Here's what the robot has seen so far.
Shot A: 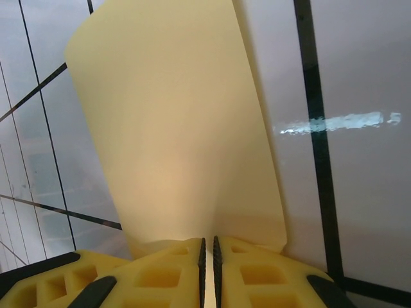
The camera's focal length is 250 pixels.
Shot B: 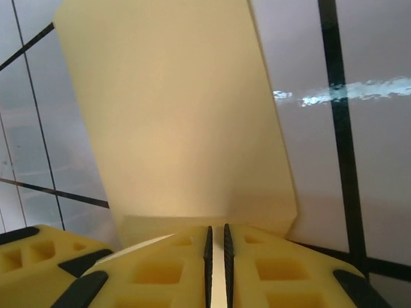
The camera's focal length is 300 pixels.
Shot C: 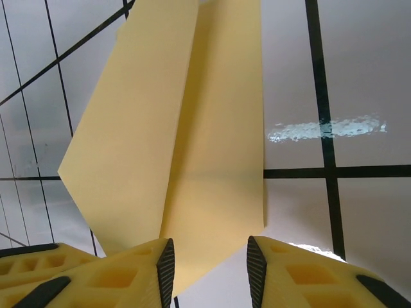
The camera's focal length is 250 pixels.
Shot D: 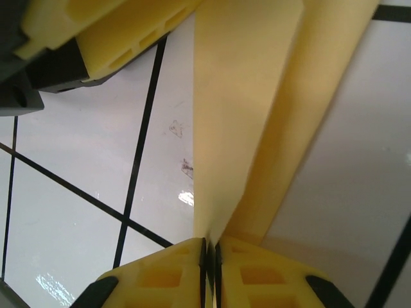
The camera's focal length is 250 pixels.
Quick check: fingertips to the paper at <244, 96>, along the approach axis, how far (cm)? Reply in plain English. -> That'd be 1.9 centimeters.
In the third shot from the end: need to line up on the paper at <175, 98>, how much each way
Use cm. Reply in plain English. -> Move the gripper 1.5 centimeters left and 3.6 centimeters up.
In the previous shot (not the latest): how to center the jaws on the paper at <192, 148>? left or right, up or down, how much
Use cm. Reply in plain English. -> 0.9 centimeters left and 1.8 centimeters up.
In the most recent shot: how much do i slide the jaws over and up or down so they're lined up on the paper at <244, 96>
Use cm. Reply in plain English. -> Translate 1.1 centimeters right and 5.2 centimeters up.
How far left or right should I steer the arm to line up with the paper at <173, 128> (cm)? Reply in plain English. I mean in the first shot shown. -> Something like 1.5 centimeters left.
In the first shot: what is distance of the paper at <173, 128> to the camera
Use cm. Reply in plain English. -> Roughly 10.0 centimeters from the viewpoint.
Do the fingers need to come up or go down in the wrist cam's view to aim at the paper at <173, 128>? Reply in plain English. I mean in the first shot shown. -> Up, in its own frame.
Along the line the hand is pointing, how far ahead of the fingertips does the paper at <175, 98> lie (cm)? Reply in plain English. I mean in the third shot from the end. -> The paper at <175, 98>: 3.2 centimeters.
